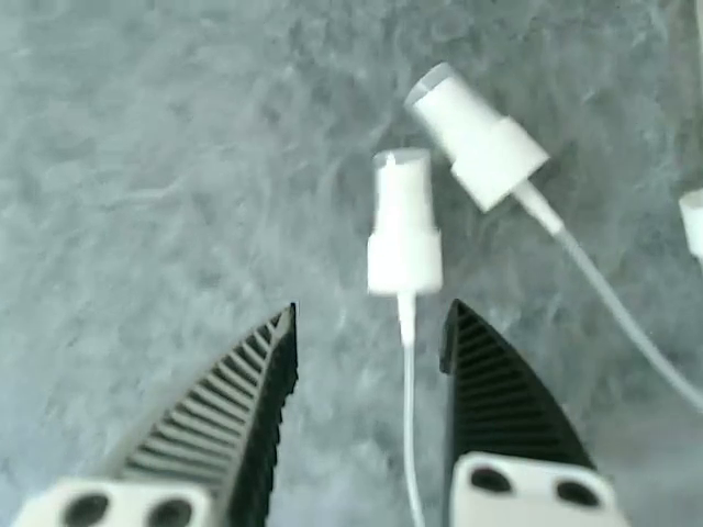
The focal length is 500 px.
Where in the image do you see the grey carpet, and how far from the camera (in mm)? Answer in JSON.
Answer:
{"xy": [165, 131], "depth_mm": 149}

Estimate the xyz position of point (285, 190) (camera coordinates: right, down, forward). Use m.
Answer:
(-0.017, -0.021, 0.149)

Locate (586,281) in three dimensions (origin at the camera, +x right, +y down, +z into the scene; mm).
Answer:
(74, 7, 152)

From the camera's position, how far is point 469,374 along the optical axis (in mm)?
103

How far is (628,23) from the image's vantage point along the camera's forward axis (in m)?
0.14

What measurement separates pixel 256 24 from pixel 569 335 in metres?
0.13

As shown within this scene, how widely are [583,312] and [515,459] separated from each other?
88 mm

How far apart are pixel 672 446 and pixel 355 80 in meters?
0.16

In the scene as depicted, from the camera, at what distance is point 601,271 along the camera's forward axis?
15.1 cm

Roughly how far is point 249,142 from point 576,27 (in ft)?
0.32

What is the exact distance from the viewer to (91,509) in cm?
7.1

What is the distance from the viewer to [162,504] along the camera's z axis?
0.235 feet

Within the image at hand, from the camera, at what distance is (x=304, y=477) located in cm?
16.9

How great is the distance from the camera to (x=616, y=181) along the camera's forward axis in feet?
0.49

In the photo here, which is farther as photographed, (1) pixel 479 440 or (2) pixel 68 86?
(2) pixel 68 86

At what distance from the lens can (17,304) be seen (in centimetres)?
15.7
